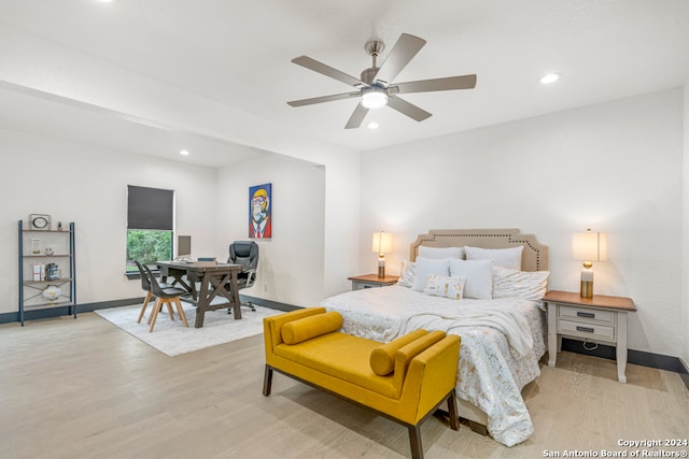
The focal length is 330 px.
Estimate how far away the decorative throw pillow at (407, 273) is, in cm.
418.4
